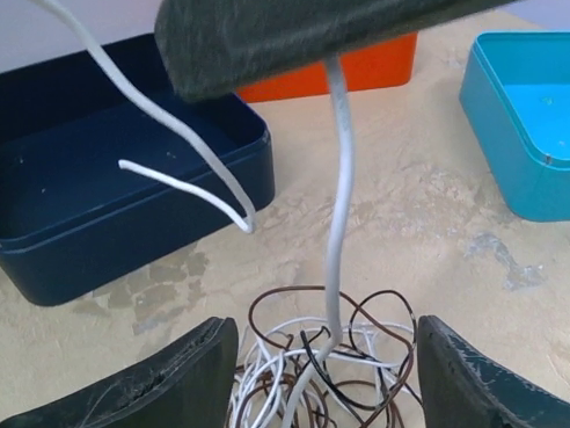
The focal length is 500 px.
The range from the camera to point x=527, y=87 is 48 centimetres.
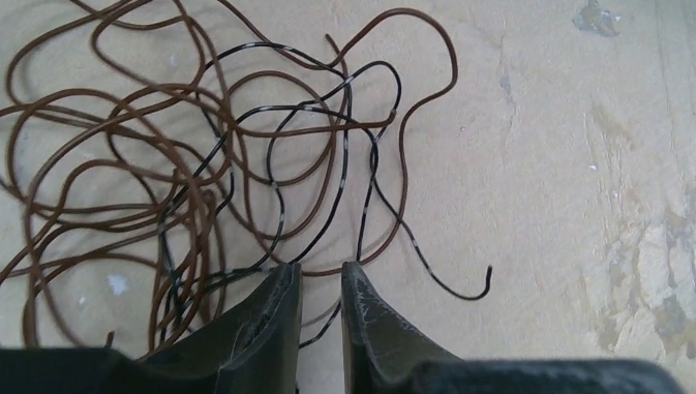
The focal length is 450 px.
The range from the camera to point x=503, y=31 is 22 centimetres.
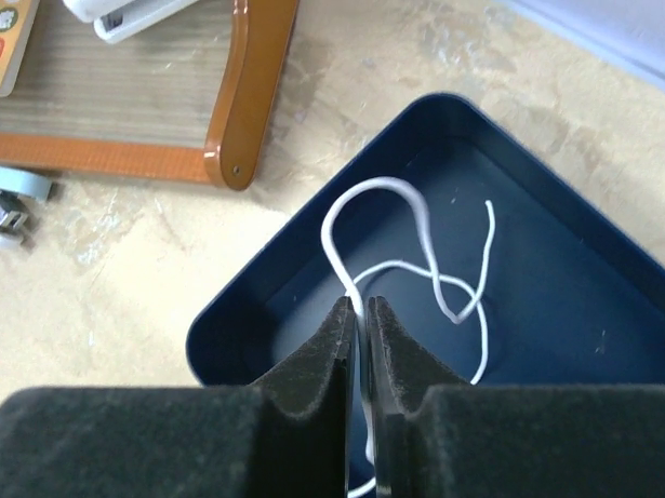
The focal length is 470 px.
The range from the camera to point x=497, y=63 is 27 centimetres.
